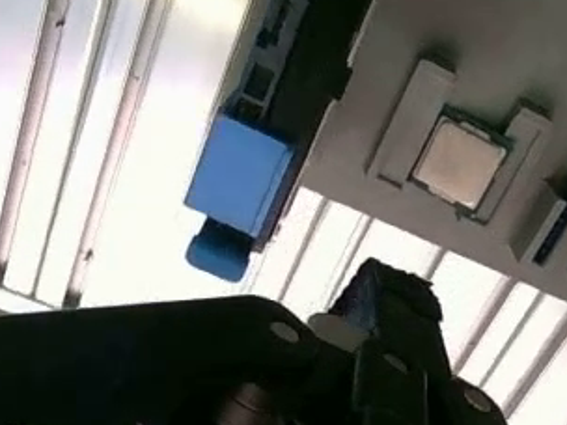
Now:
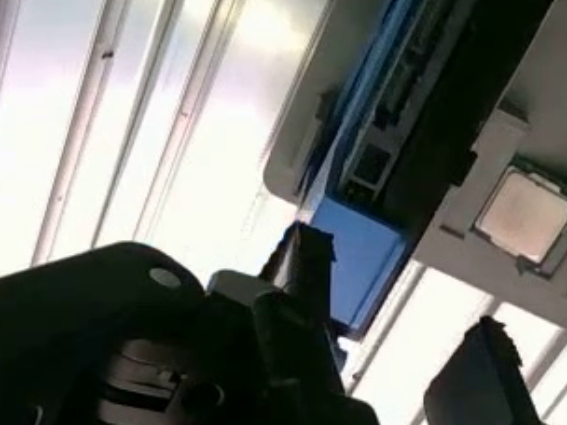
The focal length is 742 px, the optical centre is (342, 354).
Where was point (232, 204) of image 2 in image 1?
[184, 163]
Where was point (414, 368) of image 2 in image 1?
hidden
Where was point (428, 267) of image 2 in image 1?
[373, 218]
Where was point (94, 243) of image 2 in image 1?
[56, 206]
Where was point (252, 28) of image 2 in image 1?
out of view
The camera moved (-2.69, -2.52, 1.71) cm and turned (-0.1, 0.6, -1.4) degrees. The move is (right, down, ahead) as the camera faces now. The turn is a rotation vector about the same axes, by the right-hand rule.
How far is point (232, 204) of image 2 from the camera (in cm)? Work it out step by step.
Match in image 1: (184, 163)
Lens distortion: small
Without the rotation = (184, 163) rotated by (0.1, -0.6, 1.4) degrees = (181, 157)
Parallax in x = 181 - 232 = -51 px
Pixels from centre = 181 - 342 = -161 px
Depth = (focal length * move right - pixels from centre * move ahead) / parallax = (742 * (-2.69) - (-161) * 1.71) / (-51) = (-1995.98 - (-275.31)) / (-51) = -1720.67 / (-51) = 33.7 cm
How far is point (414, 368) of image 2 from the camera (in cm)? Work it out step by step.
Match in image 1: hidden, so can't triangulate
Depth ≈ 37.0 cm
